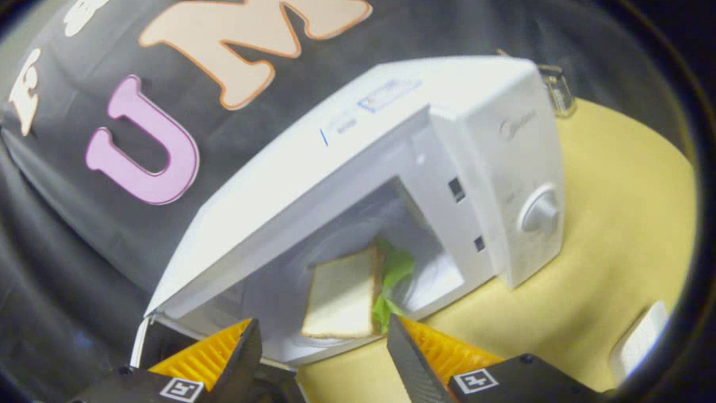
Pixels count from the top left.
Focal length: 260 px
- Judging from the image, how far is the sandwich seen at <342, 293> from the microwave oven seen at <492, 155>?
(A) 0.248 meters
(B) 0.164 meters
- (A) 0.248 meters
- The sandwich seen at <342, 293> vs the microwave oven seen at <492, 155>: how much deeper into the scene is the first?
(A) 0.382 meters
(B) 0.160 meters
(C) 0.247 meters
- (B) 0.160 meters
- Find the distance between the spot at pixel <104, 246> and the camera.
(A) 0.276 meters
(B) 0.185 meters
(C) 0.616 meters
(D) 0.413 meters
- (D) 0.413 meters
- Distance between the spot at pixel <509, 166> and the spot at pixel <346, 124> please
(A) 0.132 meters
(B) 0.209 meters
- (A) 0.132 meters
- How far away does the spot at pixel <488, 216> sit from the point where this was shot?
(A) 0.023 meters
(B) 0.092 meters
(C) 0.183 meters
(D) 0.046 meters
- (C) 0.183 meters
